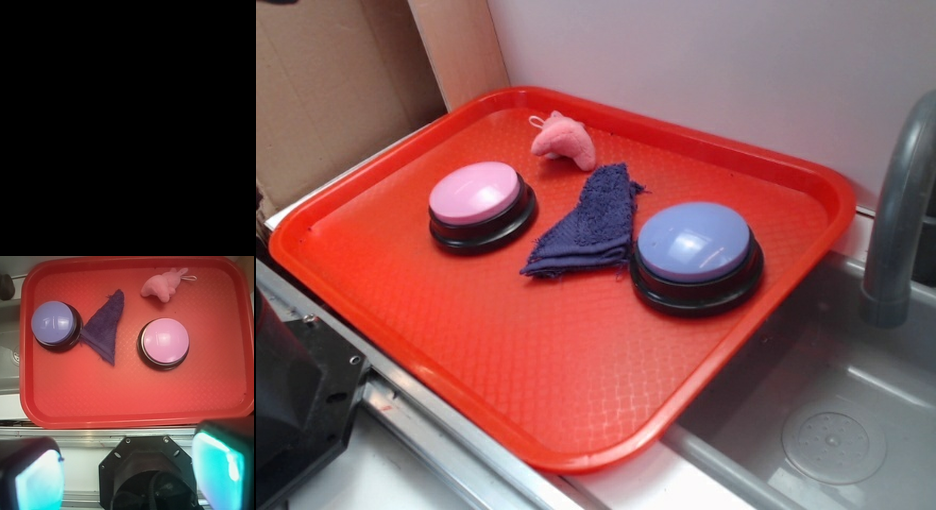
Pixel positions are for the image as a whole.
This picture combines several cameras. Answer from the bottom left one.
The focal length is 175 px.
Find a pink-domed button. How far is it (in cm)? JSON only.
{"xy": [164, 342], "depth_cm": 27.3}
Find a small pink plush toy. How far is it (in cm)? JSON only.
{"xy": [163, 284], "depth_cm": 27.4}
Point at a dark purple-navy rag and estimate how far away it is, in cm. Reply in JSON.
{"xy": [104, 329], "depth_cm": 29.1}
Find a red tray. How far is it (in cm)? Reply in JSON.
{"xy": [128, 404], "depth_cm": 29.8}
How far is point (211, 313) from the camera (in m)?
0.31
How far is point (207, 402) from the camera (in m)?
0.30
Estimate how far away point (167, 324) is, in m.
0.28
